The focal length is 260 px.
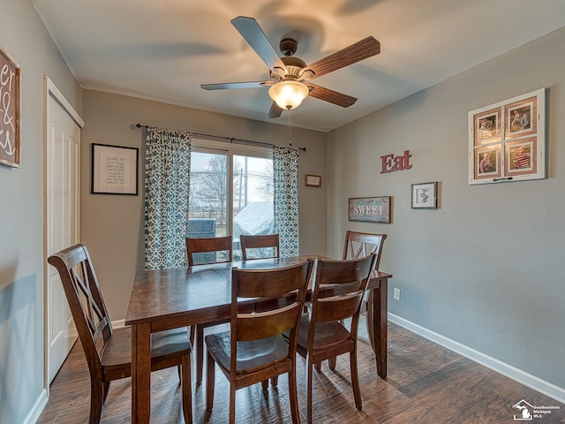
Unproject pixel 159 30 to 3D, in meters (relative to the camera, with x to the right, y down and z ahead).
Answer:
(-0.87, -1.28, 1.85)

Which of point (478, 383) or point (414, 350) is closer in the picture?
point (478, 383)

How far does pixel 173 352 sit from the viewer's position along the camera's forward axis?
56.9 inches

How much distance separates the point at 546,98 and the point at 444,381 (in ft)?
7.14

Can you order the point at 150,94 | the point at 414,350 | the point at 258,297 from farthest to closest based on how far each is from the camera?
the point at 150,94 → the point at 414,350 → the point at 258,297

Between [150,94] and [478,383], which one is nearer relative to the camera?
[478,383]

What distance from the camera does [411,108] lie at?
9.27 feet

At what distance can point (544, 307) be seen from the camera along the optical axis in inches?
73.5

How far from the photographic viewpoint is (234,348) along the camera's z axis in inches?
50.3

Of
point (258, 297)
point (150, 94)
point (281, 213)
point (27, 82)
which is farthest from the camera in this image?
point (281, 213)

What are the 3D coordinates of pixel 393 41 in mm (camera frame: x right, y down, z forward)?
(823, -1262, 1947)

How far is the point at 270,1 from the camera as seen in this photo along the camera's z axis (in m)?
1.57

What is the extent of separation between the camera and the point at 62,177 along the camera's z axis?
2.14 metres

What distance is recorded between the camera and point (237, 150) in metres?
3.44

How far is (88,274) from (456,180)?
2991 mm

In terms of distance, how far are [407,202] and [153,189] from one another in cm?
278

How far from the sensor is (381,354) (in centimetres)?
200

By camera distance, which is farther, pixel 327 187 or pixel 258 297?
pixel 327 187

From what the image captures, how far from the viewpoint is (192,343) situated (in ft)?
7.32

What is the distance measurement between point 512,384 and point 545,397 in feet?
0.57

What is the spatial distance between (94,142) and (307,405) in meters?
3.02

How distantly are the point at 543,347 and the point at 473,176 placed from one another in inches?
53.2

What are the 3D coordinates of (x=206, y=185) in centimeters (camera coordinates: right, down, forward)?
(-96, -33, 328)
